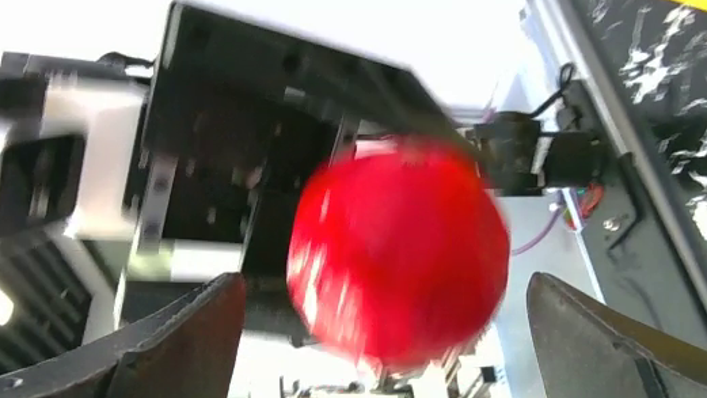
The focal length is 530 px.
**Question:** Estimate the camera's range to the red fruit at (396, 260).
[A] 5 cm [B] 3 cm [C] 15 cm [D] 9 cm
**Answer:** [C]

